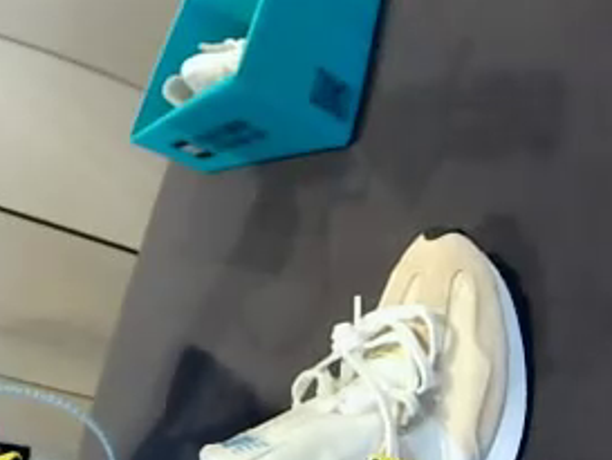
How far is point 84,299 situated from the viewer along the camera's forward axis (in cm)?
161.2

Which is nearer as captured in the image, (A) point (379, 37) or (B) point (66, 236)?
(A) point (379, 37)

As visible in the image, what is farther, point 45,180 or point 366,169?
point 45,180

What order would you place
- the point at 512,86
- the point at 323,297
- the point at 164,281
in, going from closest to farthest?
the point at 512,86
the point at 323,297
the point at 164,281

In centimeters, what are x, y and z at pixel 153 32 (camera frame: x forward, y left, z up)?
(179.6, 59.4, 85.1)

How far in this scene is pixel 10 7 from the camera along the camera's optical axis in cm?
148.0

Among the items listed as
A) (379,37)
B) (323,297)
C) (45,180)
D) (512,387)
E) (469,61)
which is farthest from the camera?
(45,180)

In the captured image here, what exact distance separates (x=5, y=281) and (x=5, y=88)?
747 mm

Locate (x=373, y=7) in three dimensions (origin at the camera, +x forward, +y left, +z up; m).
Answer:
(0.509, -0.089, 0.259)

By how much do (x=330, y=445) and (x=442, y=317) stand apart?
97 mm

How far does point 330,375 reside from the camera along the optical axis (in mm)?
259

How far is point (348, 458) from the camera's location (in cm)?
19.5

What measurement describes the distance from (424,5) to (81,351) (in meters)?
1.781

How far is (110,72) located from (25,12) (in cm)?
46.0

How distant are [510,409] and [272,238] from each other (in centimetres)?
35.5

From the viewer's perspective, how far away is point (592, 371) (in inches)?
8.87

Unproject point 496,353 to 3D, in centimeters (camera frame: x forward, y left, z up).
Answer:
(23.8, -10.7, -6.2)

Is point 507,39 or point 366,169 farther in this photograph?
point 366,169

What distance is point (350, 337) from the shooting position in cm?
25.3

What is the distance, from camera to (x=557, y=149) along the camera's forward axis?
293 mm

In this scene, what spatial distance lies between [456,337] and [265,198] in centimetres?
37.8

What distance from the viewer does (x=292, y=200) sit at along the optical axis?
21.09 inches

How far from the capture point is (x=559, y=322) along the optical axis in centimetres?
25.4
